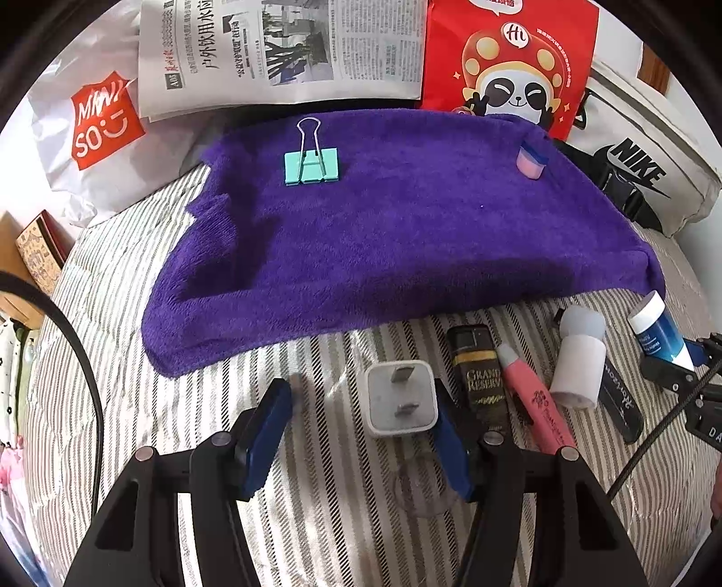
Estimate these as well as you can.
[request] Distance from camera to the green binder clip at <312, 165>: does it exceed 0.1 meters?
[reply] yes
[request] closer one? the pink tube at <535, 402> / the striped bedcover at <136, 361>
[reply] Going with the pink tube.
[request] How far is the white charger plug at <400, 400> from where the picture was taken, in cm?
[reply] It's roughly 9.4 centimeters from the lens.
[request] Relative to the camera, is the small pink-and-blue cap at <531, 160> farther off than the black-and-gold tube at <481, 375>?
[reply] yes
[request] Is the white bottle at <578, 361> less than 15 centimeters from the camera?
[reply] yes
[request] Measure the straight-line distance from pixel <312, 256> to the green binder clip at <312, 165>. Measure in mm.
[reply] 86 millimeters or so.
